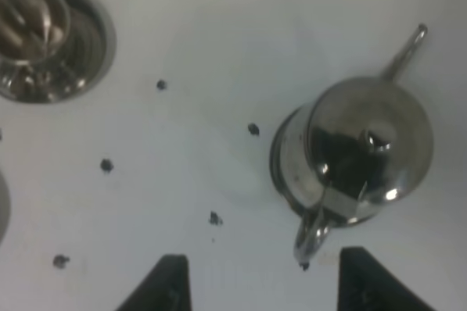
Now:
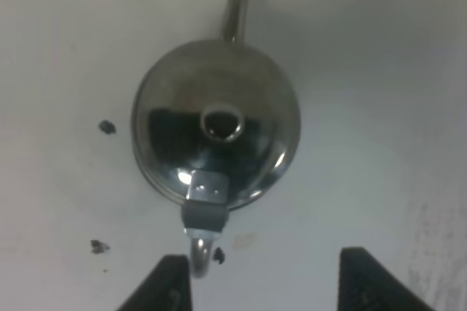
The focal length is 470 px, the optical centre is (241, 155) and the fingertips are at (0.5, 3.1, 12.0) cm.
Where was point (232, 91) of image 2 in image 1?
[392, 118]
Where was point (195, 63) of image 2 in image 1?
[367, 91]
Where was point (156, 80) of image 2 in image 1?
[335, 96]
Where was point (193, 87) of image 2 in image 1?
[363, 108]
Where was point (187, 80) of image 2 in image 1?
[359, 101]
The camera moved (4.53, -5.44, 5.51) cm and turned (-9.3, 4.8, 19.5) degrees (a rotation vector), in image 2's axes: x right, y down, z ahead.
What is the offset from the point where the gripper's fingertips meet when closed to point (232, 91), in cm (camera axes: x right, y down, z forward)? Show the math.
In image 1: (392, 118)
Lens distortion: small
With the camera's turn undone = (392, 118) rotated by (9.3, -4.8, -19.5) degrees = (321, 0)
Disparity in y = 0 − 91 = -91 px
Pixels from centre = 0 − 155 = -155 px
Depth = (focal length × move down − pixels from centre × move ahead) / disparity = (470 × (-5.44) − (-155) × 5.51) / (-91) = (-2556.8 − (-854.05)) / (-91) = -1702.75 / (-91) = 18.7 cm
Right of the camera = (x − centre x) × depth / focal length = (232 − 241) × 18.7 / 470 = -0.4 cm
Down from the camera = (y − centre y) × depth / focal length = (91 − 155) × 18.7 / 470 = -2.5 cm
Offset = (right, down, depth) − fingertips = (-0.4, -2.5, 18.7) − (0.5, 3.1, 12.0) = (-0.9, -5.6, 6.7) cm
If I closed now, would that point be between the fingertips? no
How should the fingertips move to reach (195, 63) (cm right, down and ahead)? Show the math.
In image 1: (367, 91)
Lens distortion: small
With the camera's turn undone = (367, 91) rotated by (9.3, -4.8, -19.5) degrees = (289, -19)
Disparity in x = 289 − 195 = 94 px
Pixels from centre = 289 − 241 = 48 px
Depth = (focal length × move right − pixels from centre × move ahead) / disparity = (470 × 4.53 − 48 × 5.51) / 94 = (2129.1 − 264.48) / 94 = 1864.62 / 94 = 19.8 cm
Right of the camera = (x − centre x) × depth / focal length = (195 − 241) × 19.8 / 470 = -1.9 cm
Down from the camera = (y − centre y) × depth / focal length = (63 − 155) × 19.8 / 470 = -3.9 cm
Offset = (right, down, depth) − fingertips = (-1.9, -3.9, 19.8) − (0.5, 3.1, 12.0) = (-2.4, -7.0, 7.8) cm
If I closed now, would that point be between the fingertips? no
